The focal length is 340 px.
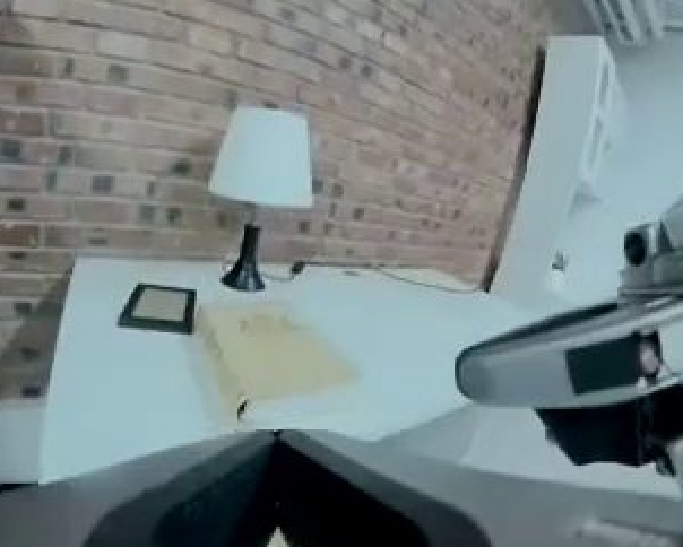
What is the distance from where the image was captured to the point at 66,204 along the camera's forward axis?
21.17 inches

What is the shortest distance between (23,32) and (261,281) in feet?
2.296

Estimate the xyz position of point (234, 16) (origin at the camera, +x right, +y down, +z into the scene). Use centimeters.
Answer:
(-21.0, -56.4, 60.6)

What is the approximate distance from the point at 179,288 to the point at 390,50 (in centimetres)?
86.1

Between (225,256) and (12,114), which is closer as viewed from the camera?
(12,114)

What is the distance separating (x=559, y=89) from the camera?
1296 mm

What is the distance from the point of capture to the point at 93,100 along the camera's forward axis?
0.502 meters

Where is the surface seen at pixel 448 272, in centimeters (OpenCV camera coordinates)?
(45.3, -0.3, 145.7)

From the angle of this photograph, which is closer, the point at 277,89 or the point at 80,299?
the point at 80,299

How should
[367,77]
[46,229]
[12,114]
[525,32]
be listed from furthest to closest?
[525,32], [367,77], [46,229], [12,114]

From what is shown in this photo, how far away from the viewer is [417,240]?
124.7 centimetres

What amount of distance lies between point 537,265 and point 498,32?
0.958 meters

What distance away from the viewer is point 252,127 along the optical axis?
0.564m

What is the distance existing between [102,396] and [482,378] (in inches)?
13.64

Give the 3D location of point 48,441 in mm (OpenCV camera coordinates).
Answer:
(-248, 156, 215)

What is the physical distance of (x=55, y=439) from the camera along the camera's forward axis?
0.221m

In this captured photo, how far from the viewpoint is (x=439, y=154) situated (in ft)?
3.816

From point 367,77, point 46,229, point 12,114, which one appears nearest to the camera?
point 12,114

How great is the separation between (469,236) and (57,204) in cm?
144.9

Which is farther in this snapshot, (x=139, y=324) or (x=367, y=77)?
(x=367, y=77)

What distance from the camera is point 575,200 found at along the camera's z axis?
147.2cm

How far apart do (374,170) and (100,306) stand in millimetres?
818

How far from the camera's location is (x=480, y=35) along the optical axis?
1.098 m
